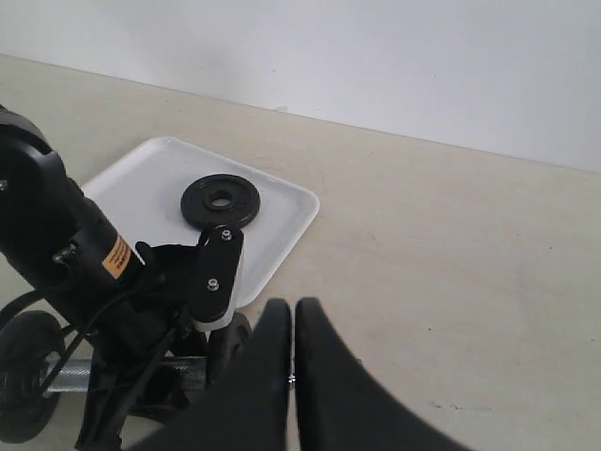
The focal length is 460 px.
Can you tell me the distance from the gripper's fingers to the small orange label? Round it. 19 cm.
